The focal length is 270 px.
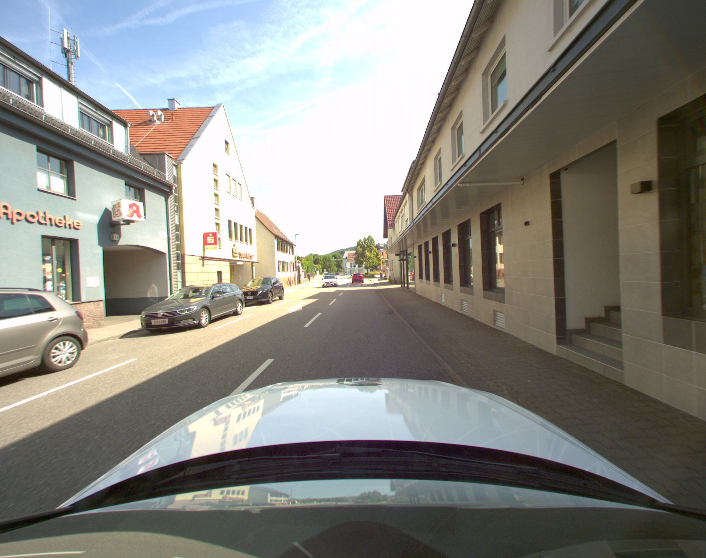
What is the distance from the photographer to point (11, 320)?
450 centimetres

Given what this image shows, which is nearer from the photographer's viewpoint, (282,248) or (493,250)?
(493,250)

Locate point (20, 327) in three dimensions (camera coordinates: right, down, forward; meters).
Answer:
(-5.43, 0.78, 4.52)

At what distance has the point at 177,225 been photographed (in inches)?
589

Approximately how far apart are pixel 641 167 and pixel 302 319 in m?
8.45

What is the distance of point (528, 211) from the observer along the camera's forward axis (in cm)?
479

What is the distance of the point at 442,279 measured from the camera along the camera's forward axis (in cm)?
1132

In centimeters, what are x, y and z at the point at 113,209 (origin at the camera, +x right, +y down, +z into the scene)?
(-898, -258, 1028)

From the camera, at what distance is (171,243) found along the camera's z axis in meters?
13.9

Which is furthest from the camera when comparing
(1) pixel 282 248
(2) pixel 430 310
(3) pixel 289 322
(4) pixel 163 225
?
(1) pixel 282 248

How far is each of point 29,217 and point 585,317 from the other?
13.2m

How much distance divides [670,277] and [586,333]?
1.05 meters

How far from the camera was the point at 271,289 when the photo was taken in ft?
55.4

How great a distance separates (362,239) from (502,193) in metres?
69.2

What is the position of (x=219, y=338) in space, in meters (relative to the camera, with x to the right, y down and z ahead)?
(-3.34, 1.46, 6.91)

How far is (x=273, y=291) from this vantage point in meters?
17.2

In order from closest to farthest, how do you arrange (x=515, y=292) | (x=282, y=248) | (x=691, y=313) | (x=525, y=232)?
(x=691, y=313) → (x=525, y=232) → (x=515, y=292) → (x=282, y=248)

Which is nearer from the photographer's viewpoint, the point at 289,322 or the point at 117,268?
the point at 289,322

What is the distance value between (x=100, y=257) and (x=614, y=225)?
1411 cm

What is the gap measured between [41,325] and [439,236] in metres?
11.4

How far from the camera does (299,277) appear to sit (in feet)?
149

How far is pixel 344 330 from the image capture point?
737 centimetres

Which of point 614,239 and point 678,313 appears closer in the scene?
point 678,313
